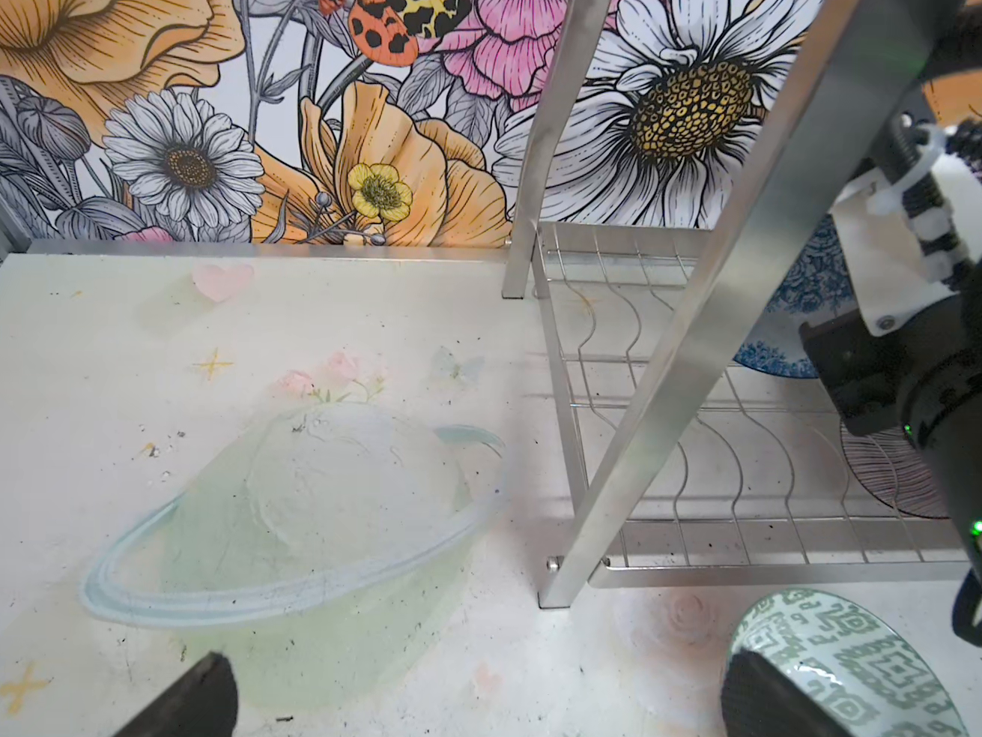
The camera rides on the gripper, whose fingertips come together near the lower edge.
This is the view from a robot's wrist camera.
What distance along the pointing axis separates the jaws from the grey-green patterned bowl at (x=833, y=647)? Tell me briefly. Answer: About 13.6 centimeters.
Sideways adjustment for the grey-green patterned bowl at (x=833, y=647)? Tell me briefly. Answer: 20.4 centimeters to the right, more or less.
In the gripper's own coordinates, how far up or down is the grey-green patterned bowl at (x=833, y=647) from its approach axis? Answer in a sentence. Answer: It's 16.2 centimeters down.
